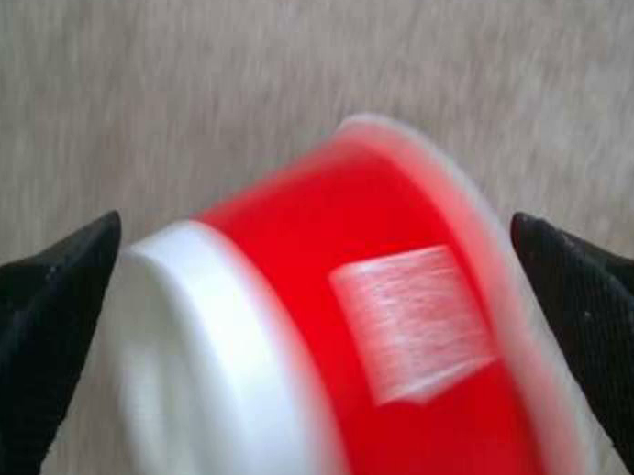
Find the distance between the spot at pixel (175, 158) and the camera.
22.4 cm
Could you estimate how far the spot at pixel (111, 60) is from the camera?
23.8 cm
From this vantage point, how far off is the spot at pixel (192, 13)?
26.3 cm
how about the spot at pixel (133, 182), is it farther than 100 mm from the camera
Yes
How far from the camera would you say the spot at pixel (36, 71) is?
22.5 cm
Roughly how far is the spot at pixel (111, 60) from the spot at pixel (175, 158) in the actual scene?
6.2 cm
